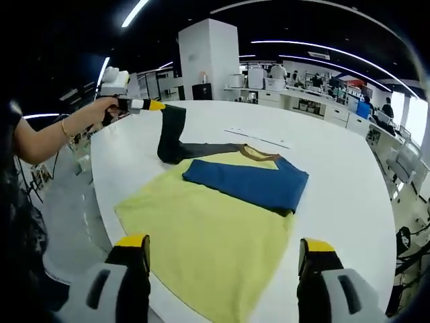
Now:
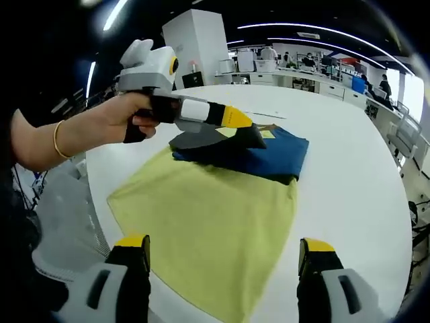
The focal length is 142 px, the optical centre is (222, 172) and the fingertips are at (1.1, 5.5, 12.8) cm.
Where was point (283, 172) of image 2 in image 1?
[281, 205]
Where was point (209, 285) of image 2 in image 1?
[210, 294]
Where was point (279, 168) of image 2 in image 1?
[279, 200]
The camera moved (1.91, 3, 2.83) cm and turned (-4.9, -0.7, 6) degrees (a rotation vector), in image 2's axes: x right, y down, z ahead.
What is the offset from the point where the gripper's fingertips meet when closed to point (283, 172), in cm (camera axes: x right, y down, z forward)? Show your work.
Match in image 1: (281, 205)
Lens distortion: too large to triangulate
Depth ≈ 23.7 cm
Right of the camera ≈ 10.9 cm
Down from the camera ≈ -0.1 cm
Offset = (right, down, depth) − fingertips = (10.9, -0.1, 23.7) − (1.1, 5.5, 12.8) = (9.8, -5.6, 10.9) cm
Would the fingertips close on that exact spot? no
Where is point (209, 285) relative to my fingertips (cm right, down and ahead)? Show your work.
Match in image 1: (210, 294)
Lens distortion: too large to triangulate
Depth ≈ 13.4 cm
Right of the camera ≈ -1.5 cm
Down from the camera ≈ 13.9 cm
Offset = (right, down, depth) − fingertips = (-1.5, 13.9, 13.4) − (1.1, 5.5, 12.8) = (-2.6, 8.4, 0.6) cm
Would the fingertips close on that exact spot? no
